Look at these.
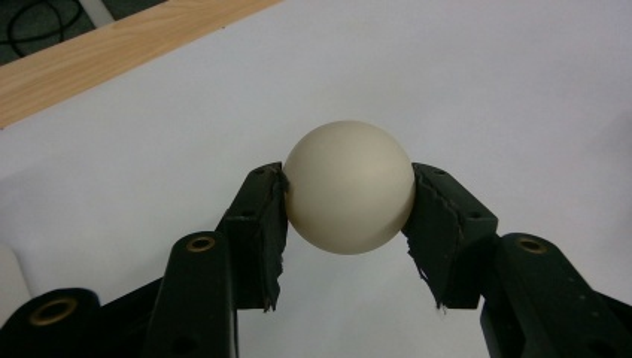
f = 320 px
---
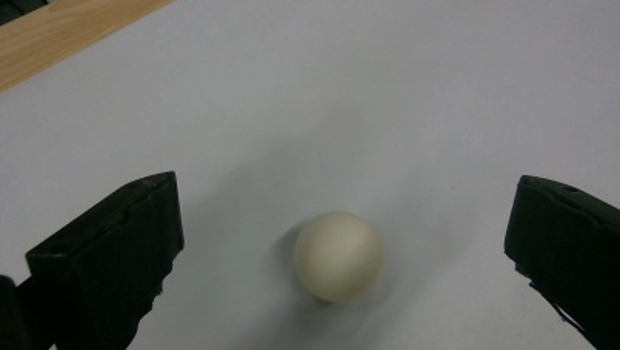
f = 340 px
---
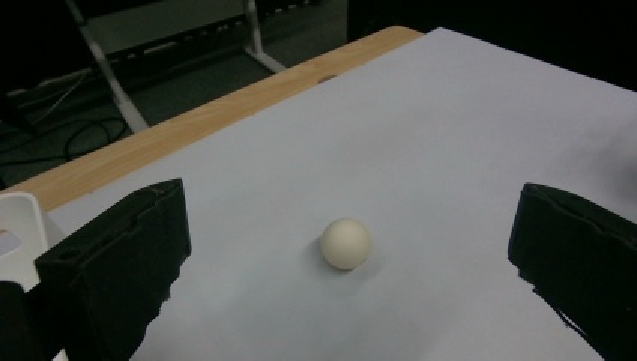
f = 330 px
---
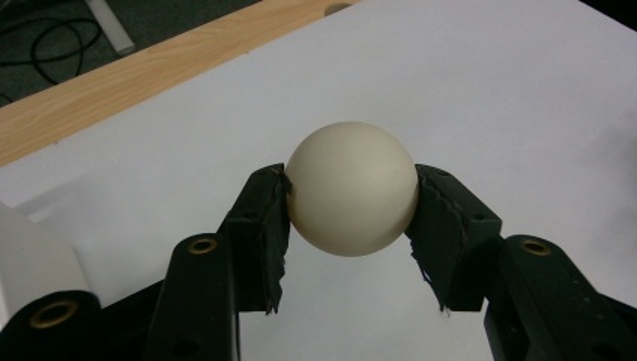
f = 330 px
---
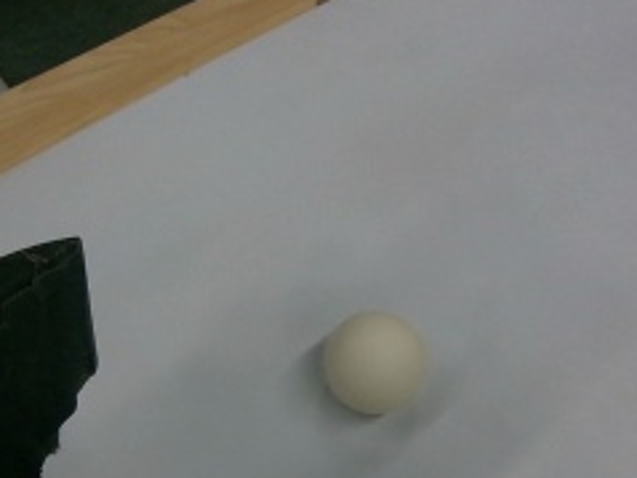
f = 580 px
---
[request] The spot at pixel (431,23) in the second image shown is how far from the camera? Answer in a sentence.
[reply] Seen from the camera, the spot at pixel (431,23) in the second image shown lies at a depth of 24.4 centimeters.
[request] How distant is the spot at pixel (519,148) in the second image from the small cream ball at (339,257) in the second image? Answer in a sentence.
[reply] The 3D distance between the small cream ball at (339,257) in the second image and the spot at pixel (519,148) in the second image comes to 13.9 centimeters.
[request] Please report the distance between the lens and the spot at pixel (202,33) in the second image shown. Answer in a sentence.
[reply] The camera is separated from the spot at pixel (202,33) in the second image shown by 24.1 centimeters.
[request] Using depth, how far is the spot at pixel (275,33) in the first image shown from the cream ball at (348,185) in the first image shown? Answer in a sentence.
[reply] From the spot at pixel (275,33) in the first image shown to the cream ball at (348,185) in the first image shown it is 27.3 centimeters.
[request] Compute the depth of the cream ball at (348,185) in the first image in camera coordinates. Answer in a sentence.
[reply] The depth of the cream ball at (348,185) in the first image is 8.3 centimeters.
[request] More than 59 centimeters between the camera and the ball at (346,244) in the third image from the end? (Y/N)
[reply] N
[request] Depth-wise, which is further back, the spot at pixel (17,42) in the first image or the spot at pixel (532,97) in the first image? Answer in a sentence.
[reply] Of the spot at pixel (17,42) in the first image and the spot at pixel (532,97) in the first image, the more remote from the camera is the spot at pixel (17,42) in the first image.
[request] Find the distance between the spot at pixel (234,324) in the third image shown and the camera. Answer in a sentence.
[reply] From where the picture was taken, the spot at pixel (234,324) in the third image shown is about 23.9 centimeters away.
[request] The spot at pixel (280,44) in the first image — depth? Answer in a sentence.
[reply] From where the picture was taken, the spot at pixel (280,44) in the first image is about 30.6 centimeters away.
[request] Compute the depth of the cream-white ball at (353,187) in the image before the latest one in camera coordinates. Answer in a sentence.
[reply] The z-distance from the camera to the cream-white ball at (353,187) in the image before the latest one is 8.6 centimeters.
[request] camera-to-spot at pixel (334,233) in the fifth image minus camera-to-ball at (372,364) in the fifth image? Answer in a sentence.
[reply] Depth-wise, the spot at pixel (334,233) in the fifth image exceeds the ball at (372,364) in the fifth image by 7.8 centimeters.
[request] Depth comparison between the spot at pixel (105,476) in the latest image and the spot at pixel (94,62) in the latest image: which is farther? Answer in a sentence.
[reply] Comparing how far the spot at pixel (105,476) in the latest image and the spot at pixel (94,62) in the latest image are from the camera, the farther is the spot at pixel (94,62) in the latest image.
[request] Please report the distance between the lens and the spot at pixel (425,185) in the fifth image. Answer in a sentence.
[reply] Measured from the camera, the spot at pixel (425,185) in the fifth image is 30.9 centimeters away.
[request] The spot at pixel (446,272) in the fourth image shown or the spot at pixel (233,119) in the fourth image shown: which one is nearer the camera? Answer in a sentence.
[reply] Of the spot at pixel (446,272) in the fourth image shown and the spot at pixel (233,119) in the fourth image shown, nearest the camera position is the spot at pixel (446,272) in the fourth image shown.
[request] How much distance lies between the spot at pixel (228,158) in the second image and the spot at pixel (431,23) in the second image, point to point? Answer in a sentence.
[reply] The estimated distance from the spot at pixel (431,23) in the second image to the spot at pixel (228,158) in the second image is 17.8 centimeters.
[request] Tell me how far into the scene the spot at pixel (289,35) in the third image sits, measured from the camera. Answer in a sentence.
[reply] In camera coordinates, the spot at pixel (289,35) in the third image has a depth of 207.1 centimeters.
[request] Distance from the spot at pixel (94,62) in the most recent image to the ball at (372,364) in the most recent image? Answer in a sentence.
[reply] The actual distance between the ball at (372,364) in the most recent image and the spot at pixel (94,62) in the most recent image is close to 32.1 centimeters.
